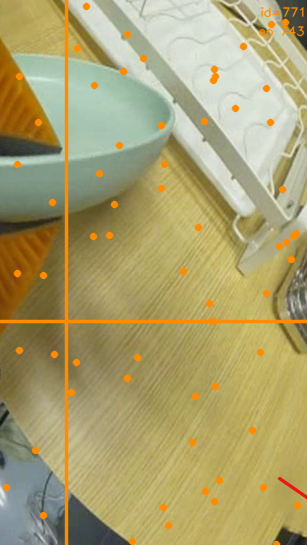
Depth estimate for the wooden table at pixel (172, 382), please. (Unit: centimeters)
22.2 cm
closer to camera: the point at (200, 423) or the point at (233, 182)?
the point at (200, 423)
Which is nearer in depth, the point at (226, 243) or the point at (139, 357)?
the point at (139, 357)
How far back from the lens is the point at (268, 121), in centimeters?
35.1 cm
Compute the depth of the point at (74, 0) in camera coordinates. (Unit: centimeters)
23.9 cm
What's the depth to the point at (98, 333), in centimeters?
20.3 cm
